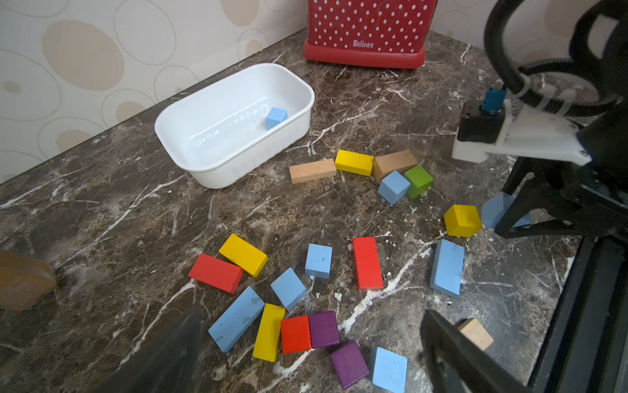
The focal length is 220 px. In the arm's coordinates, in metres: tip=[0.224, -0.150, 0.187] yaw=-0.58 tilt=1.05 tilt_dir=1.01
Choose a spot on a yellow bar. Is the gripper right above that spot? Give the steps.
Yellow bar: pixel (265, 351)
Where the gripper would land: (318, 336)
Gap right in the picture ≈ -0.057 m
Gap up in the picture ≈ -0.012 m
Picture right, in the arm's axes = (cos(yaw), sin(yaw)) = (cos(-0.58), sin(-0.58)) = (0.836, -0.548)
Picture up, in the arm's axes = (-sin(yaw), cos(yaw)) = (0.548, 0.836)
Move = gap right * picture right + gap up * picture up = -0.057 * (0.836, -0.548) + (-0.012) * (0.548, 0.836) = (-0.054, 0.021) m
Target = tip + move = (0.224, -0.150) + (-0.054, 0.021) = (0.170, -0.129) m
Distance to move = sqrt((-0.054)^2 + 0.021^2) = 0.058 m
Lined up (within 0.02 m)? 0.058 >= 0.02, so no
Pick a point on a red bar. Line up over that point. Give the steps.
Red bar: pixel (365, 249)
Where the gripper would land: (318, 336)
Gap right in the picture ≈ 0.062 m
Gap up in the picture ≈ 0.091 m
Picture right, in the arm's axes = (cos(yaw), sin(yaw)) = (cos(-0.58), sin(-0.58)) = (0.836, -0.548)
Picture up, in the arm's axes = (-sin(yaw), cos(yaw)) = (0.548, 0.836)
Move = gap right * picture right + gap up * picture up = 0.062 * (0.836, -0.548) + 0.091 * (0.548, 0.836) = (0.102, 0.042) m
Target = tip + move = (0.224, -0.150) + (0.102, 0.042) = (0.326, -0.108) m
Distance to move = sqrt(0.102^2 + 0.042^2) = 0.110 m
Lined up already (within 0.02 m)? 0.110 >= 0.02, so no
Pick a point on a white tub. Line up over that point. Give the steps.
White tub: pixel (217, 140)
Where the gripper would land: (318, 336)
Gap right in the picture ≈ -0.183 m
Gap up in the picture ≈ 0.296 m
Picture right, in the arm's axes = (cos(yaw), sin(yaw)) = (cos(-0.58), sin(-0.58)) = (0.836, -0.548)
Picture up, in the arm's axes = (-sin(yaw), cos(yaw)) = (0.548, 0.836)
Move = gap right * picture right + gap up * picture up = -0.183 * (0.836, -0.548) + 0.296 * (0.548, 0.836) = (0.009, 0.348) m
Target = tip + move = (0.224, -0.150) + (0.009, 0.348) = (0.233, 0.198) m
Distance to move = sqrt(0.009^2 + 0.348^2) = 0.348 m
Lined up already (within 0.02 m)? 0.348 >= 0.02, so no
